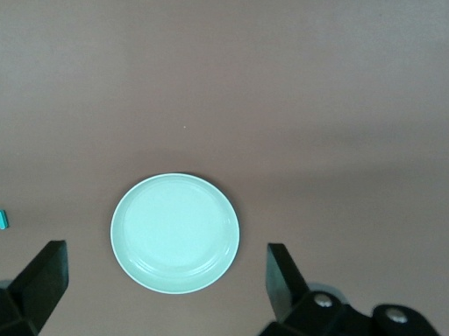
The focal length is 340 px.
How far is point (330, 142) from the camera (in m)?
0.52
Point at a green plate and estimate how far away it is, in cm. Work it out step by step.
Location: (175, 226)
Endpoints: (110, 233), (238, 233)
Span in pixels = 238 - 110 = 128 px
Real span ≈ 19.9 cm
Depth = focal length · real span / span in pixels = 340 · 19.9 / 128 = 52.9 cm
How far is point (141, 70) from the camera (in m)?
0.51
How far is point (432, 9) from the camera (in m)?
0.49
